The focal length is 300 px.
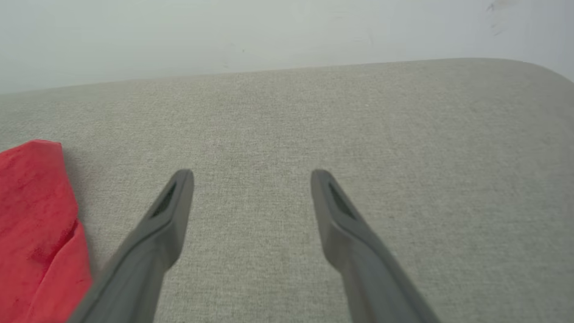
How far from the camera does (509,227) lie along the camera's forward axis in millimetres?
215

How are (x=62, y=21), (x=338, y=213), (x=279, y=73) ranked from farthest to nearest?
(x=62, y=21) → (x=279, y=73) → (x=338, y=213)

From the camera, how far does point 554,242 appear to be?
0.206 metres

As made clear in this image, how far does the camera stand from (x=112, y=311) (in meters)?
0.056

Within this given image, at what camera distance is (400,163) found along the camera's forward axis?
0.849ft

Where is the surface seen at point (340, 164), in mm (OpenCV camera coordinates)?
(44, 3, 257)

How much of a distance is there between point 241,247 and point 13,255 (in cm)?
14.4

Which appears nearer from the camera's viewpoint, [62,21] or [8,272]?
[8,272]

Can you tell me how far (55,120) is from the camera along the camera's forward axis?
330 millimetres

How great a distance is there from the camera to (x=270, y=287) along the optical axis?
0.596 ft

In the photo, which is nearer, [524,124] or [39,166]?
[39,166]

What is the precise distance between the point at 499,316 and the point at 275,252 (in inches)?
5.13

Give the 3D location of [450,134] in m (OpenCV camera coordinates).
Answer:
(0.146, -0.024, 0.285)

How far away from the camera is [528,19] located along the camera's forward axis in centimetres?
54.1

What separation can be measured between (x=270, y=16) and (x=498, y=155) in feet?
1.352

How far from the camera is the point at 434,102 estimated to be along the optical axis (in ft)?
1.080

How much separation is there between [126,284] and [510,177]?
278 millimetres

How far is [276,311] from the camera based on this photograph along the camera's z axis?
17.3 centimetres

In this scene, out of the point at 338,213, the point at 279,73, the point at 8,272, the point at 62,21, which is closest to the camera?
the point at 338,213

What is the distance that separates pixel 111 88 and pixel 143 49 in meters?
0.187

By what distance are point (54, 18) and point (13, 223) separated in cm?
52.0

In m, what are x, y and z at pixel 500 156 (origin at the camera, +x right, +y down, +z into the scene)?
(0.176, -0.004, 0.265)

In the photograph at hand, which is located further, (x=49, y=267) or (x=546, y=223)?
(x=546, y=223)
